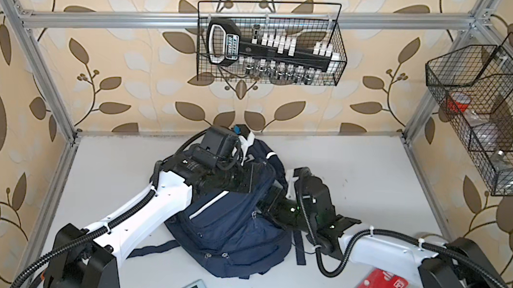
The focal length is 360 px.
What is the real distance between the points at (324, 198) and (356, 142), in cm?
61.4
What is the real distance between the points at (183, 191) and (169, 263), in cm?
43.4
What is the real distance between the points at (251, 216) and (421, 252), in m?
0.381
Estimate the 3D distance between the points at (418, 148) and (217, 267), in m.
0.856
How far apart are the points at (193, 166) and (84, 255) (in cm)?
22.4
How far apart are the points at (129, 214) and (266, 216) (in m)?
0.393
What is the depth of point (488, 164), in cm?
65.8
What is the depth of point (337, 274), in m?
0.615
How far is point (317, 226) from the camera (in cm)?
70.5
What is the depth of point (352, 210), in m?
1.039
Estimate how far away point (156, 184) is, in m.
0.563
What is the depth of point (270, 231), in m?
0.867
